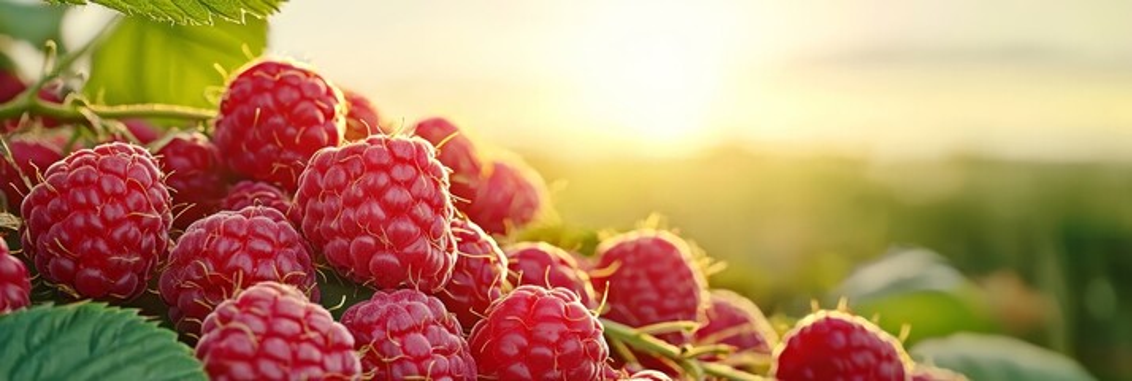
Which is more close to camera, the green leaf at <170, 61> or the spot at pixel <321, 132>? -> spot at pixel <321, 132>
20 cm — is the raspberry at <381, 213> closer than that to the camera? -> No
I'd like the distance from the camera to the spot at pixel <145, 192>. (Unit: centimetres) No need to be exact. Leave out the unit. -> 27
